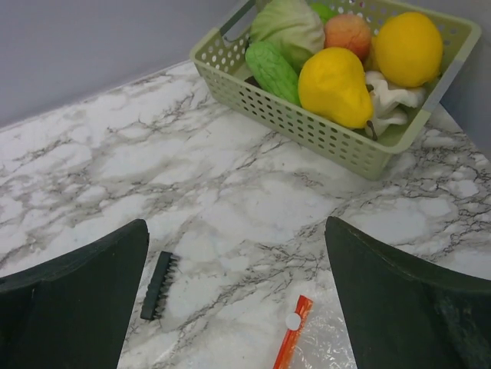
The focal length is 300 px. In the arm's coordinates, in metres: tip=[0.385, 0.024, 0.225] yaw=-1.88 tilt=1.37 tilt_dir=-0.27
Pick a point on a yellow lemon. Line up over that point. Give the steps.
Yellow lemon: at (410, 42)
Going straight down, the gripper lands at: (276, 293)
Error right in the image ≈ 0.168 m
Error up in the image ≈ 0.235 m
Image right, in the arm's axes = (cos(yaw), sin(yaw)) = (cos(-1.88), sin(-1.88)) = (-0.304, -0.953)
Image up, in the arm's axes = (-sin(yaw), cos(yaw)) = (0.953, -0.304)
Move = error right · image right + error up · image up = 0.168 · (-0.304, -0.953) + 0.235 · (0.953, -0.304) = (0.173, -0.232) m
New position = tip + move = (0.385, 0.024) + (0.173, -0.232) = (0.558, -0.208) m
Length of the move = √(0.173² + (-0.232)²) = 0.289 m
Lined up before the move (within 0.02 m)? 0.289 ≥ 0.02, so no
